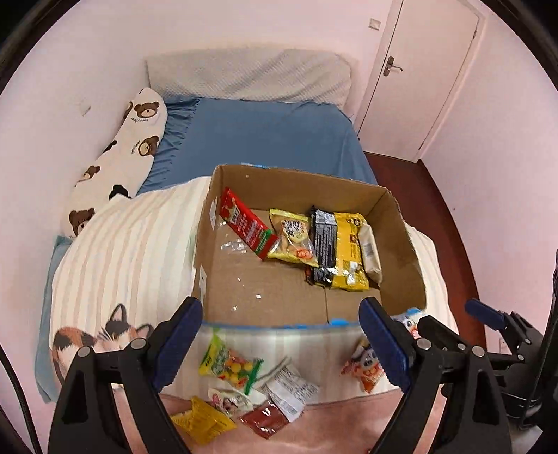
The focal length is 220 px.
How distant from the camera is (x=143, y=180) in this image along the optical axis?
0.882 metres

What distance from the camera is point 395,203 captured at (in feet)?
1.221

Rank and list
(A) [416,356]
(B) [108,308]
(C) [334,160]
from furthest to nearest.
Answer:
(C) [334,160] → (B) [108,308] → (A) [416,356]

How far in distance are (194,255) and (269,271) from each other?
150 millimetres

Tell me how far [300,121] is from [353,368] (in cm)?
129.2

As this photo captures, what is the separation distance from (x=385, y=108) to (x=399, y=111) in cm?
14.6

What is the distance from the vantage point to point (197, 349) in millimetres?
282

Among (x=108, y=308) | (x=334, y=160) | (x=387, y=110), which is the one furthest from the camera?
(x=387, y=110)

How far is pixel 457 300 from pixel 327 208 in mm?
1590

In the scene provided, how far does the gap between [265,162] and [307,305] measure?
0.813 m

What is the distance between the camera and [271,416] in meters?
0.250

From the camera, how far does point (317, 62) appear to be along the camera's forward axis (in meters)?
1.152

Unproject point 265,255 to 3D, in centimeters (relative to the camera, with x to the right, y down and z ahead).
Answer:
(-2.2, 4.7, 36.2)

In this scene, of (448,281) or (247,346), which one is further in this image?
(448,281)

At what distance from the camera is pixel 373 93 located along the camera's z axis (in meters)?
1.383

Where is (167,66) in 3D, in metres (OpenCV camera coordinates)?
(-0.773, -1.131, 1.056)

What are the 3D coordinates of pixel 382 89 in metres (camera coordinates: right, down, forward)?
(0.823, -1.103, 1.329)

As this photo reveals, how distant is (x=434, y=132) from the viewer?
5.230ft

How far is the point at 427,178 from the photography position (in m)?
1.831

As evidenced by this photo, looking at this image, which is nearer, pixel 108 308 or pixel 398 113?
pixel 108 308

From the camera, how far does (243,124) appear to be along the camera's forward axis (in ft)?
3.829

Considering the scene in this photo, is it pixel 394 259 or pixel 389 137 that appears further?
pixel 389 137

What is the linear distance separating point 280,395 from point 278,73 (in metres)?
1.625
